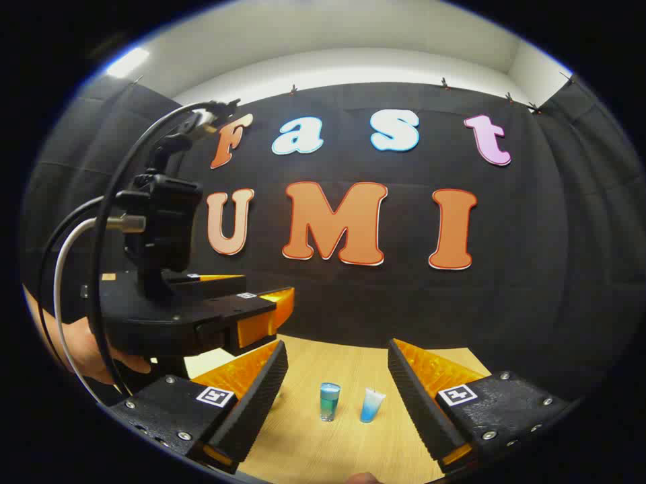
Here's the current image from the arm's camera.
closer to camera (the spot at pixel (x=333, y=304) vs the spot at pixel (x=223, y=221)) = the spot at pixel (x=333, y=304)
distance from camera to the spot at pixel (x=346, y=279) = 74 centimetres
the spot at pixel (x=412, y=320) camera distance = 68 centimetres
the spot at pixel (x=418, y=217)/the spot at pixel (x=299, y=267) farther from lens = the spot at pixel (x=299, y=267)
